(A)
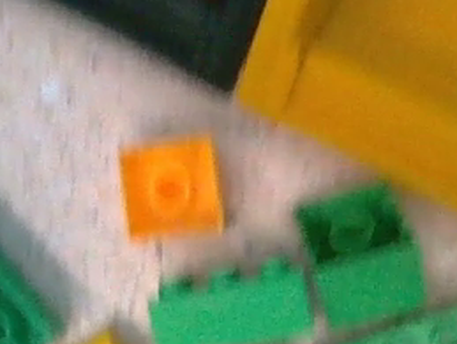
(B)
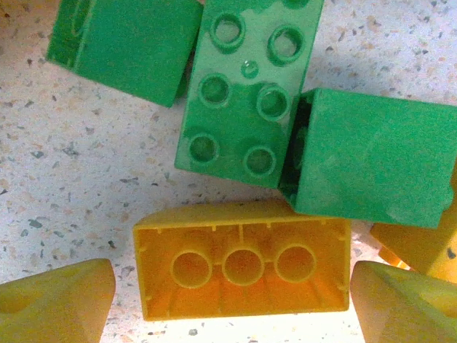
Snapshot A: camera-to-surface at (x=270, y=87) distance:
0.21 metres
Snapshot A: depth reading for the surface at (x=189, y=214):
0.22 metres
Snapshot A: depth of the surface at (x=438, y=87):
0.24 metres
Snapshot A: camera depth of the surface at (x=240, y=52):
0.20 metres
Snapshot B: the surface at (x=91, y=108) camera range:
0.10 metres
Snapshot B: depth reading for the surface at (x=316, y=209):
0.07 metres
